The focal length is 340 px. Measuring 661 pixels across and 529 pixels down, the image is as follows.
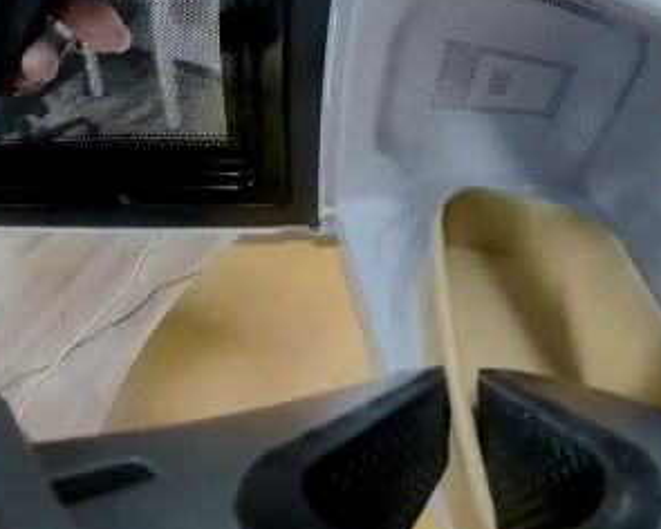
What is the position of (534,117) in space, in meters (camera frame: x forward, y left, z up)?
(0.236, -0.170, 0.127)

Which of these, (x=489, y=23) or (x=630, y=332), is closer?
(x=630, y=332)

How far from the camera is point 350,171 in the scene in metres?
0.230

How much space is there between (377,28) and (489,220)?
4.61 inches

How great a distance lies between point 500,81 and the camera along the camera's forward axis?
209 millimetres

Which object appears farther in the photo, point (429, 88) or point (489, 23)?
point (429, 88)

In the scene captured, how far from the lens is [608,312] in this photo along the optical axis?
0.126 meters

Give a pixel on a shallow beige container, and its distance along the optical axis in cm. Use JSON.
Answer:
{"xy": [538, 283], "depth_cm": 15.1}

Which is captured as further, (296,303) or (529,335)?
(296,303)

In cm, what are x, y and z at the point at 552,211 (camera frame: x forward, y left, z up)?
(13.4, -10.2, 2.2)

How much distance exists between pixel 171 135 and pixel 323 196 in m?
0.113

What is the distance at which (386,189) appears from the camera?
0.245 m

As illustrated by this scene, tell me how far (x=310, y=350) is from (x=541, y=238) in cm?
16.3

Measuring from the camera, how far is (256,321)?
0.251 meters

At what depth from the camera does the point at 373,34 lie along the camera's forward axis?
0.505 feet

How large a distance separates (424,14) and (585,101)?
18.8 cm

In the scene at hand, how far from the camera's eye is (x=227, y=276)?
0.271 metres

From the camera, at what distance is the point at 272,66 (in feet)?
0.590
